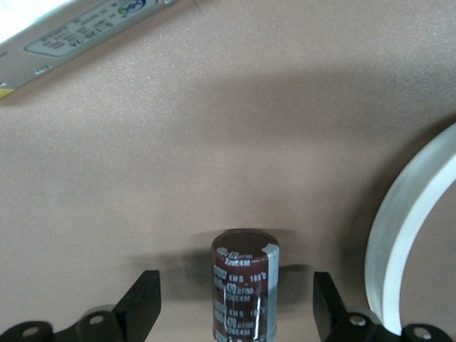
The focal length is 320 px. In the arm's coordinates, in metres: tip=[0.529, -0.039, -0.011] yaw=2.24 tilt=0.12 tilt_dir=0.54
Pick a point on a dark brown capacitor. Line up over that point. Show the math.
Dark brown capacitor: pixel (243, 289)
Where the gripper would land: (236, 293)
Gap right in the picture ≈ 0.006 m
Gap up in the picture ≈ 0.022 m
Picture right, in the arm's axes = (cos(yaw), sin(yaw)) = (cos(2.24), sin(2.24)) = (-0.620, 0.784)
Picture up, in the arm's axes = (-sin(yaw), cos(yaw)) = (-0.784, -0.620)
Move = gap right * picture right + gap up * picture up = 0.006 * (-0.620, 0.784) + 0.022 * (-0.784, -0.620) = (-0.021, -0.009) m
Goal = tip + move = (0.529, -0.039) + (-0.021, -0.009) = (0.508, -0.048) m
Length of the move = sqrt((-0.021)^2 + (-0.009)^2) = 0.023 m
Lined up already (within 0.02 m)? 0.023 >= 0.02, so no
